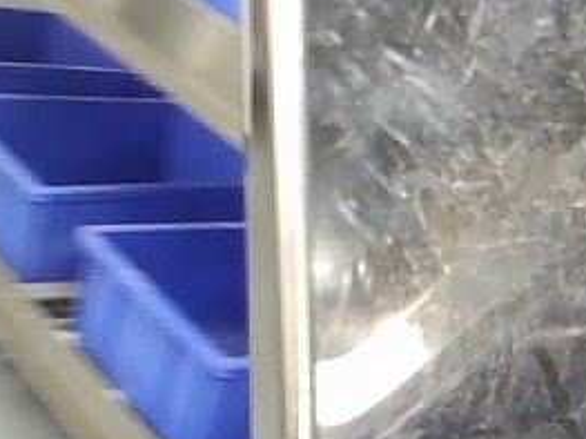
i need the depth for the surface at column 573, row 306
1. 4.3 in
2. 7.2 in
2

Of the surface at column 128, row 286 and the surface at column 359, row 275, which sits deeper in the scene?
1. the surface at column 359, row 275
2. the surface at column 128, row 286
2

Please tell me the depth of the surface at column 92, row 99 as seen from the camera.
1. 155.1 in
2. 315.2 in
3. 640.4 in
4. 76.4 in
4

